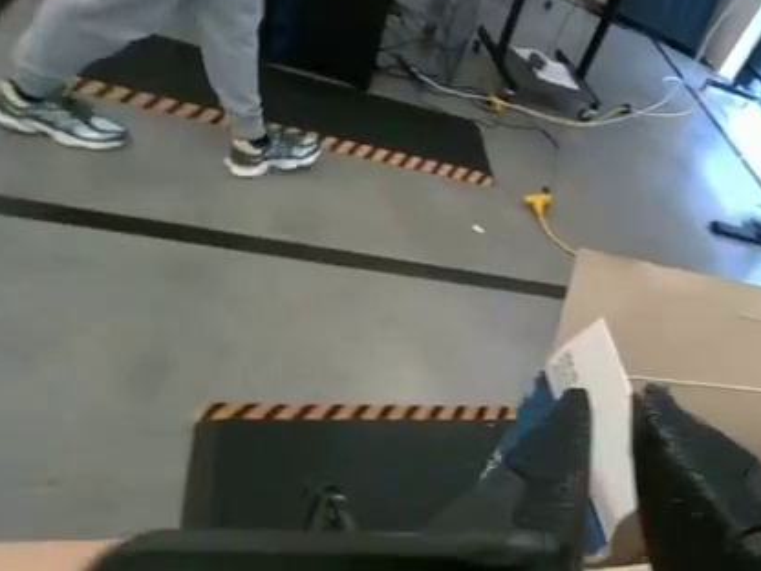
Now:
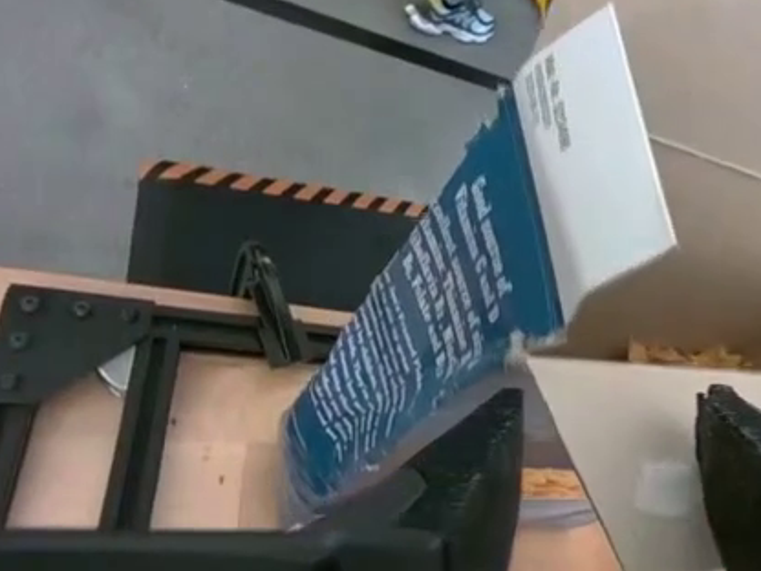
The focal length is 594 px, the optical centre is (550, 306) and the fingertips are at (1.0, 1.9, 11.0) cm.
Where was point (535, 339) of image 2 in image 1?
[589, 555]
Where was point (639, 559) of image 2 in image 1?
out of view
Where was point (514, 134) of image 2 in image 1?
[550, 404]
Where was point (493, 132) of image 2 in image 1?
[533, 400]
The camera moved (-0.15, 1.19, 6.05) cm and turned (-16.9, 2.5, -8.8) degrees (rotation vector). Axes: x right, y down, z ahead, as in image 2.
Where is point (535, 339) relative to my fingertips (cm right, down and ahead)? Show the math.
Same point in image 1: (589, 555)
Lens distortion: small, but the shift is too small to rely on once the turn is undone
Depth ≈ 11.1 cm
Right of the camera = (x - centre x) × depth / focal length = (535 - 550) × 11.1 / 594 = -0.3 cm
Down from the camera = (y - centre y) × depth / focal length = (339 - 306) × 11.1 / 594 = 0.6 cm
From the fingertips = (right, down, depth) - fingertips = (-0.3, 0.6, 11.1) - (1.0, 1.9, 11.0) = (-1.3, -1.3, 0.1) cm
Is that point where the fingertips would close? maybe
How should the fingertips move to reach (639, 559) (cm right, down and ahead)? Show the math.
Same point in image 1: out of view, so can't triangulate
Depth ≈ 9.9 cm
Right of the camera = (x - centre x) × depth / focal length = (639 - 550) × 9.9 / 594 = 1.5 cm
Down from the camera = (y - centre y) × depth / focal length = (559 - 306) × 9.9 / 594 = 4.2 cm
From the fingertips = (right, down, depth) - fingertips = (1.5, 4.2, 9.9) - (1.0, 1.9, 11.0) = (0.5, 2.3, -1.1) cm
Is that point where the fingertips would close? no
